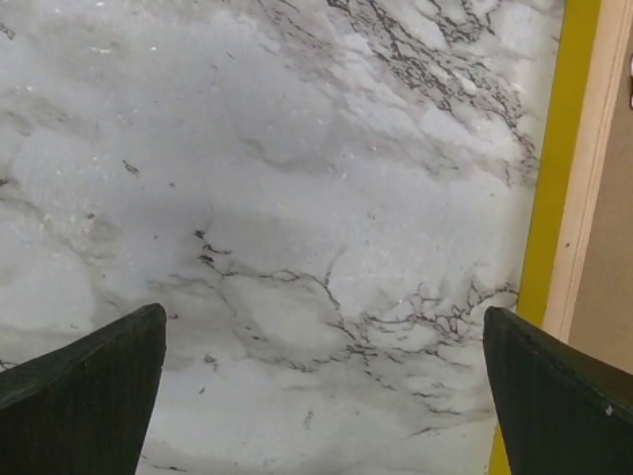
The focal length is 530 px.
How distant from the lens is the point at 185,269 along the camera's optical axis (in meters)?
0.203

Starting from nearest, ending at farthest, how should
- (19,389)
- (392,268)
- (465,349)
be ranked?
1. (19,389)
2. (392,268)
3. (465,349)

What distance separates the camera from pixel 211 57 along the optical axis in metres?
0.182

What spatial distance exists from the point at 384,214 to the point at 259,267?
54 millimetres

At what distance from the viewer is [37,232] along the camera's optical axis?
0.619 feet

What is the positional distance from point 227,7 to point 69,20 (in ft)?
0.162

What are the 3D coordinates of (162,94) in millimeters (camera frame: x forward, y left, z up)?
(183, 52, 48)

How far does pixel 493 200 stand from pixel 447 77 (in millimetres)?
55

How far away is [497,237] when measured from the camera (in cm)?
22.5

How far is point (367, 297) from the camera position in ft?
0.728

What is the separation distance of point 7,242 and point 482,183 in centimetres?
17.9

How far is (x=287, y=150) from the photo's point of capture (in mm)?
197

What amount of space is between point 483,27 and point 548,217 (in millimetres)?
80

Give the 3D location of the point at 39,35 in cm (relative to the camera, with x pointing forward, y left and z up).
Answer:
(17.1, 8.6, 6.3)

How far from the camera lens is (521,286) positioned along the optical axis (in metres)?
0.235

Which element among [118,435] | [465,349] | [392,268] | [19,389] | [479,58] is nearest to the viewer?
[19,389]

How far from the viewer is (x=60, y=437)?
0.314 feet

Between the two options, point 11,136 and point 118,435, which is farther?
point 11,136

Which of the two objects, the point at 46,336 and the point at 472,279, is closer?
the point at 46,336

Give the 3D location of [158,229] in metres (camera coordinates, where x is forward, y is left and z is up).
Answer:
(0.197, 0.057, 0.003)

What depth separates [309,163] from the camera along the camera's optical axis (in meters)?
0.200

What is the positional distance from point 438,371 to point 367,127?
0.117m

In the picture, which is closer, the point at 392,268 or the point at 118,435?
the point at 118,435
